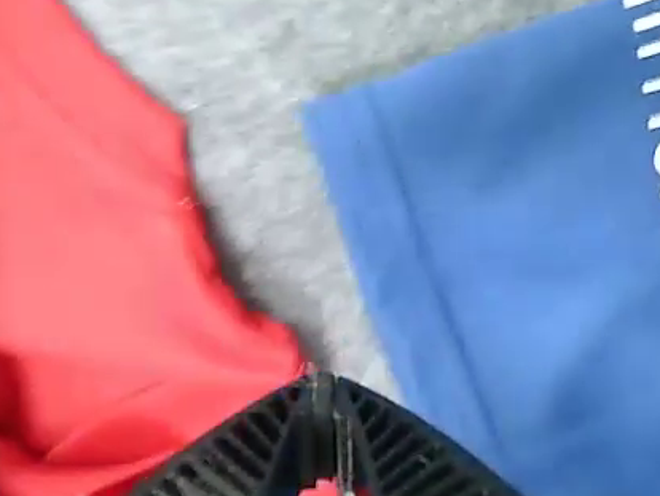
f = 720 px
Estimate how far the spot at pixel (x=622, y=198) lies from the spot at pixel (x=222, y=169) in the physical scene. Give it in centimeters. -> approximately 10.3 cm
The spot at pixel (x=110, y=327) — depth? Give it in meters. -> approximately 0.208 m
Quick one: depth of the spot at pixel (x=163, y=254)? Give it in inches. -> approximately 7.7 in
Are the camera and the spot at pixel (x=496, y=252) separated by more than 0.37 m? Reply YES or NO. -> NO
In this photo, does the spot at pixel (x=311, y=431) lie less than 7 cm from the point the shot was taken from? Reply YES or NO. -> NO
